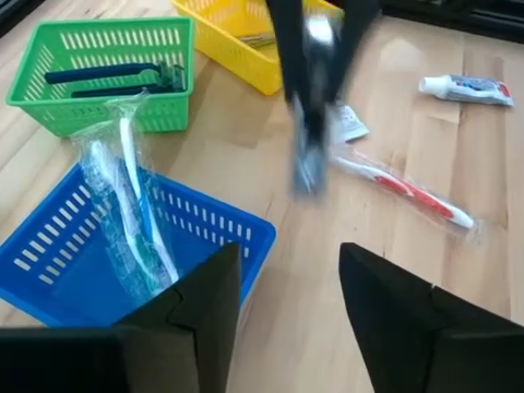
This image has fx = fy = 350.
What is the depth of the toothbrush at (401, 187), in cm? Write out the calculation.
Physical span ≈ 12.6 cm
Edges: (340, 157), (474, 224)
Apparent span = √((474 - 340)² + (224 - 157)²) = 150 px
Depth = focal length · physical span / apparent span = 350 · 12.6 / 150 = 29.4 cm
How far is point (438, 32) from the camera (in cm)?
44.0
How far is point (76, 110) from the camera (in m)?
0.299
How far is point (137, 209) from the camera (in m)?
0.239
